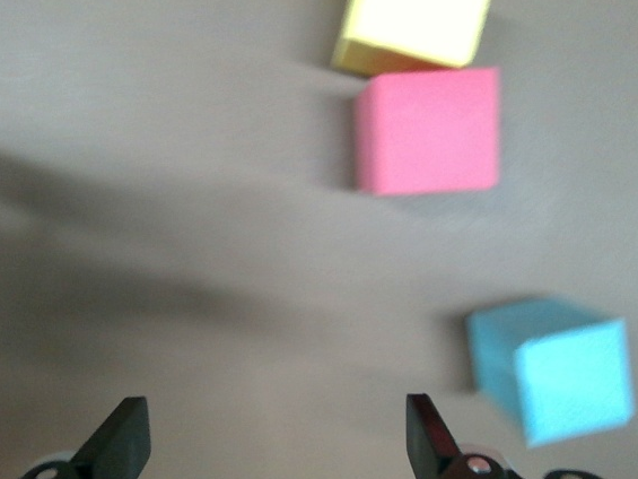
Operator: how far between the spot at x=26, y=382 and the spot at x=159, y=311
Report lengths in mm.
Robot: Straight line: 98 mm.
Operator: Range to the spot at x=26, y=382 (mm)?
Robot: Depth: 274 mm.
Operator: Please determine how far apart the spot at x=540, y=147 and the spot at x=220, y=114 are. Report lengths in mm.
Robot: It's about 203 mm.
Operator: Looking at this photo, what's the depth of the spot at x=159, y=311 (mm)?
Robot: It's roughly 277 mm from the lens.
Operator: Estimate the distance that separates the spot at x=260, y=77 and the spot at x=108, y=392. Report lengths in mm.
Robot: I get 224 mm.
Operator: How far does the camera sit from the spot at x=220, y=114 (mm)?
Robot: 265 mm, roughly.
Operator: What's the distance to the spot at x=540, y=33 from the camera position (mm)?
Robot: Looks like 273 mm.
